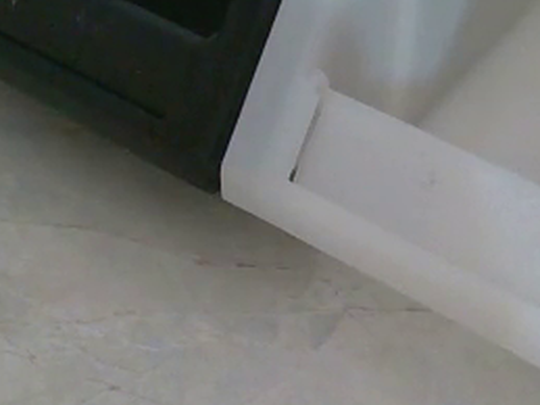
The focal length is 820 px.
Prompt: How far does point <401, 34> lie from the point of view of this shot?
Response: 0.189 m

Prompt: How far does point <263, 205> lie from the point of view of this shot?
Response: 0.166 m

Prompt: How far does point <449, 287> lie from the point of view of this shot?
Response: 0.147 m

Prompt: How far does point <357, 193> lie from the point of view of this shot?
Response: 0.156 m

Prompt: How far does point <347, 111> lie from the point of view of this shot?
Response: 0.159 m

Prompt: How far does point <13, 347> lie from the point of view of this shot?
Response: 0.179 m

